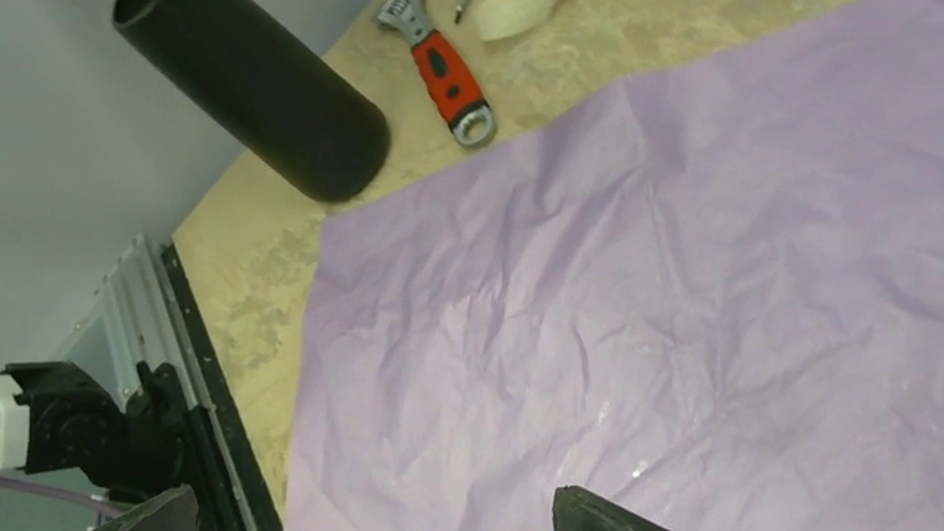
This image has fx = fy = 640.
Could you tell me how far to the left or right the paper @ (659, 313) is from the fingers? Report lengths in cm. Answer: right: 15.8 centimetres
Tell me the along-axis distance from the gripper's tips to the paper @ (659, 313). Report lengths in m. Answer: approx. 0.187 metres
